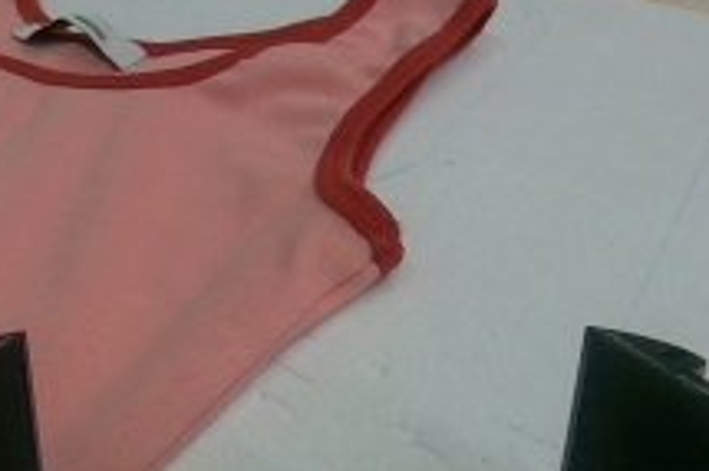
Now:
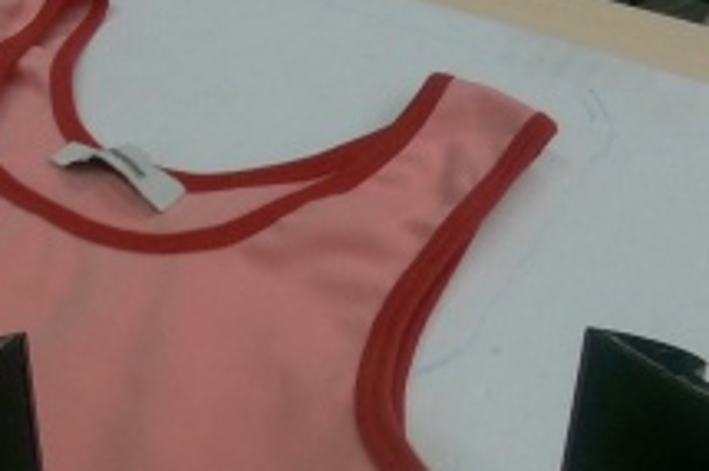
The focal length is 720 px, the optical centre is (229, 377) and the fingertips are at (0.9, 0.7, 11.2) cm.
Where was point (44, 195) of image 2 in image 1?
[4, 55]
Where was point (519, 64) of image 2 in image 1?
out of view
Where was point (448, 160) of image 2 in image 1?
[397, 33]
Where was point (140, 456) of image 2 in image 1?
[99, 229]
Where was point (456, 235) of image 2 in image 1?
[407, 74]
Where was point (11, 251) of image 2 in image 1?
out of view
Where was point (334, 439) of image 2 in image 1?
[296, 211]
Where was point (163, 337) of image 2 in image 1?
[122, 147]
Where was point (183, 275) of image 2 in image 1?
[141, 104]
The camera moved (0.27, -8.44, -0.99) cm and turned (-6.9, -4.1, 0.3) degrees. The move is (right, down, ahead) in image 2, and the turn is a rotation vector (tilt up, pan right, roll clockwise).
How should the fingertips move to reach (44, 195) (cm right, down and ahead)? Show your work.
Match in image 1: (4, 55)
Lens distortion: small
With the camera's turn undone = (4, 55) rotated by (6.9, 4.1, -0.3) degrees = (45, -46)
Shift in y = -46 - 195 = -241 px
Pixels from centre = -46 - 377 = -423 px
Depth = (focal length × move down - pixels from centre × move ahead) / shift = (720 × (-8.44) - (-423) × (-0.99)) / (-241) = (-6076.8 - 418.77) / (-241) = -6495.57 / (-241) = 27.0 cm
Right of the camera = (x - centre x) × depth / focal length = (44 - 229) × 27.0 / 720 = -6.9 cm
Down from the camera = (y - centre y) × depth / focal length = (195 - 377) × 27.0 / 720 = -6.8 cm
Offset = (right, down, depth) - fingertips = (-6.9, -6.8, 27.0) - (0.9, 0.7, 11.2) = (-7.8, -7.5, 15.8) cm
Would closing now pinch that exact spot? no
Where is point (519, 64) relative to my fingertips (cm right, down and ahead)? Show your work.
Match in image 1: out of view, so can't triangulate
Depth ≈ 29.4 cm
Right of the camera ≈ 11.9 cm
Down from the camera ≈ -13.0 cm
Offset = (right, down, depth) - fingertips = (11.9, -13.0, 29.4) - (0.9, 0.7, 11.2) = (11.0, -13.7, 18.2) cm
Would closing now pinch that exact spot? no
